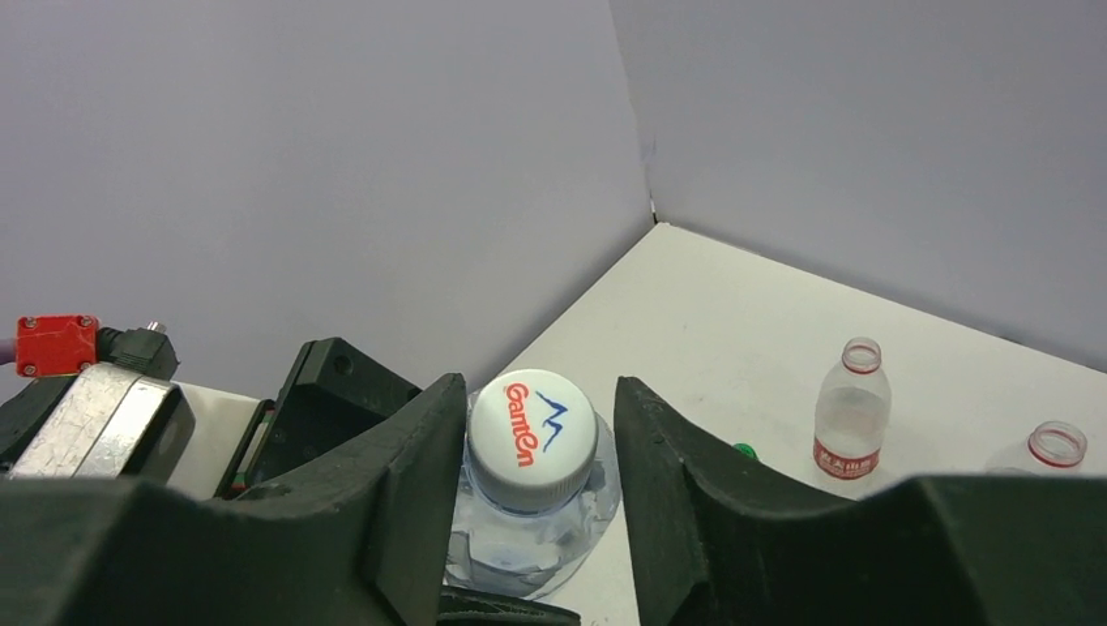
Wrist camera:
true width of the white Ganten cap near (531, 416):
3.0 cm
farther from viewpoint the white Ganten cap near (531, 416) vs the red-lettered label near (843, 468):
The red-lettered label
